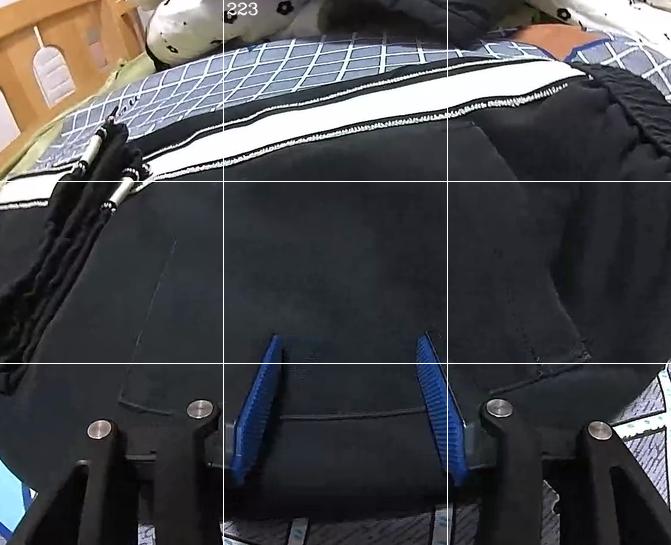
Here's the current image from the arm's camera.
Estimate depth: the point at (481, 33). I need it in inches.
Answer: 12.6 inches
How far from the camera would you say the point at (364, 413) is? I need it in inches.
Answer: 4.2 inches
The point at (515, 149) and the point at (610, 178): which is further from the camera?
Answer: The point at (515, 149)
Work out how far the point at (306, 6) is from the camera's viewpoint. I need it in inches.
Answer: 17.4 inches
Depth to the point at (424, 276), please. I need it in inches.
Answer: 5.3 inches
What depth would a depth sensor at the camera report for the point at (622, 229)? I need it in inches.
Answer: 4.4 inches
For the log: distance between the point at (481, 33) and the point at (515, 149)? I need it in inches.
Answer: 11.7 inches
